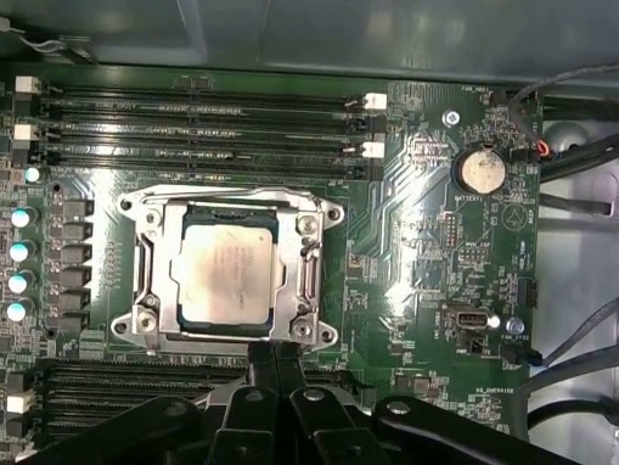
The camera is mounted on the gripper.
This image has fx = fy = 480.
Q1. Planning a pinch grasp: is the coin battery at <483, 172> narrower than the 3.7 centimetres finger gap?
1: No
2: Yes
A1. 2

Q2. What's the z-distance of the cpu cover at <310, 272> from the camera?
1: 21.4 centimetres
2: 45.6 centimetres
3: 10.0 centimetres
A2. 1

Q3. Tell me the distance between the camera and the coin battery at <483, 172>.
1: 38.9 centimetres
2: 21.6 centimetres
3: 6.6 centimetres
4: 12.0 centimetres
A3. 2

